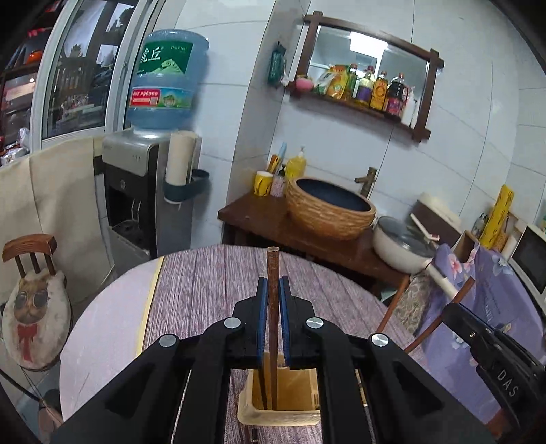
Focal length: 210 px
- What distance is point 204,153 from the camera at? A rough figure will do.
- Measured from the camera, point 204,153 is 78 cm away.
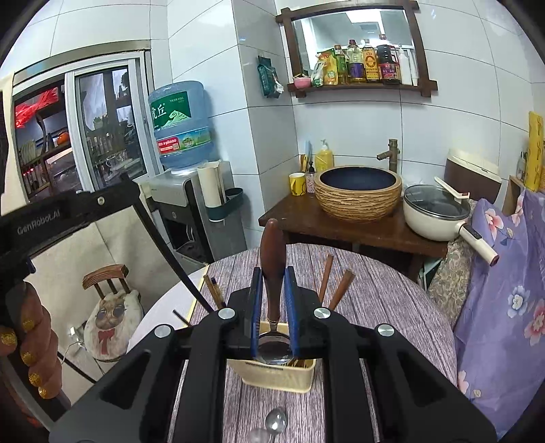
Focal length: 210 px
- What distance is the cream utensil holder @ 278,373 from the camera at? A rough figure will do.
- Measured from the camera, the cream utensil holder @ 278,373 is 24 cm away.
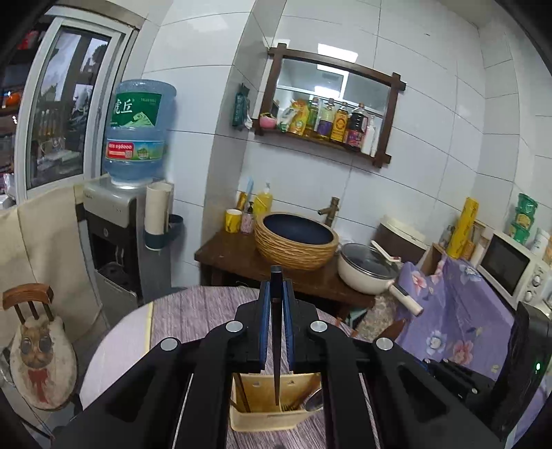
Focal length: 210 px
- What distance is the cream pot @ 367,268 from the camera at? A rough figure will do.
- Measured from the camera, the cream pot @ 367,268 is 77 cm away.
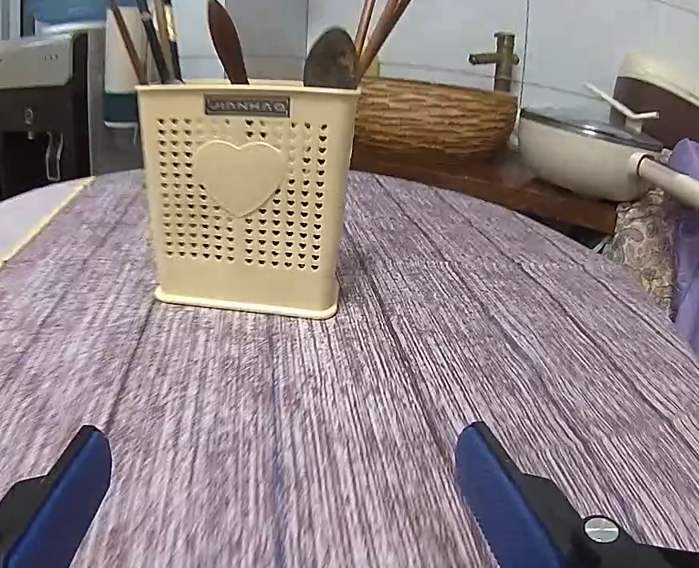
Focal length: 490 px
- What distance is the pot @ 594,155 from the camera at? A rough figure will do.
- Measured from the camera, the pot @ 594,155 is 72 cm away.
